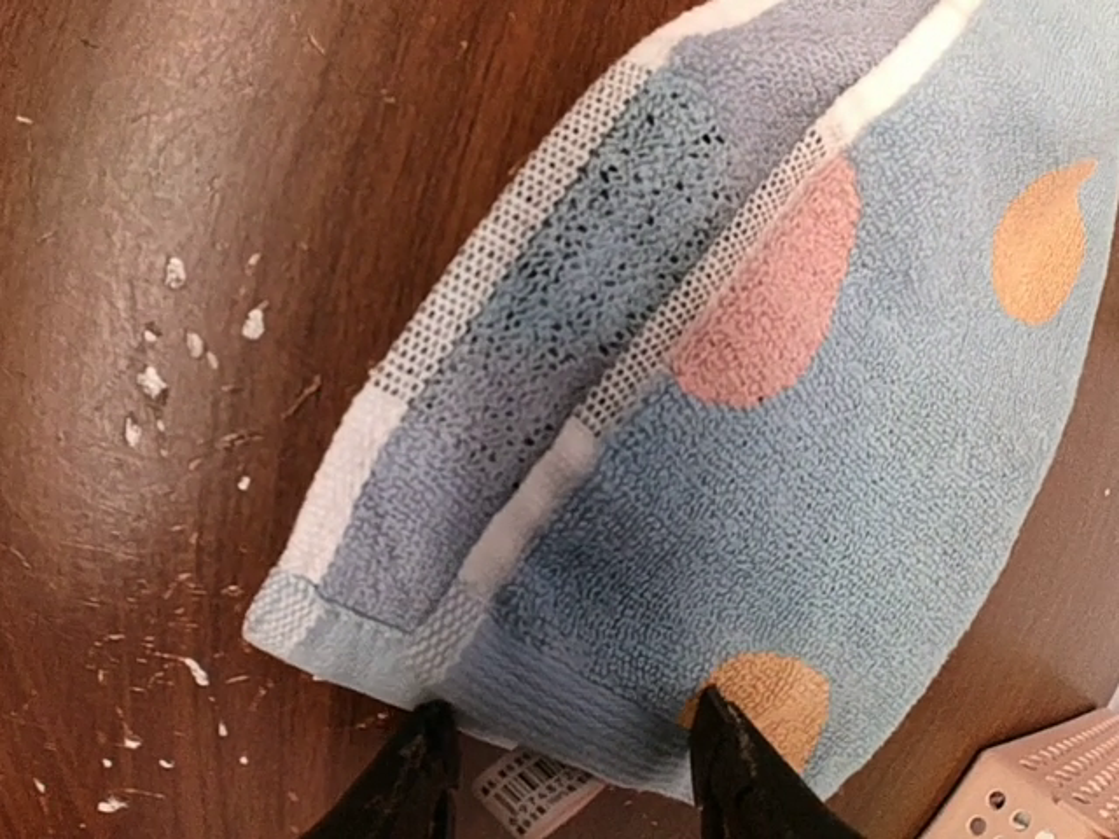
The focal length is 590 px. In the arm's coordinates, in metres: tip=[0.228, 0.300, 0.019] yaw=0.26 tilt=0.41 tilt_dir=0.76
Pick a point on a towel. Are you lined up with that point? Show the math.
Towel: pixel (717, 418)
Where the gripper would land: (572, 724)
Error right in the picture ≈ 0.023 m
Error up in the picture ≈ 0.053 m
Picture right, in the arm's axes = (cos(yaw), sin(yaw)) = (cos(0.26), sin(0.26)) = (0.966, 0.257)
Picture up, in the arm's axes = (-sin(yaw), cos(yaw)) = (-0.257, 0.966)
Move = error right × picture right + error up × picture up = 0.023 × (0.966, 0.257) + 0.053 × (-0.257, 0.966) = (0.009, 0.057) m
Target = tip + move = (0.228, 0.300) + (0.009, 0.057) = (0.237, 0.357) m
Length of the move = √(0.009² + 0.057²) = 0.058 m
Lined up (within 0.02 m)? 0.058 ≥ 0.02, so no
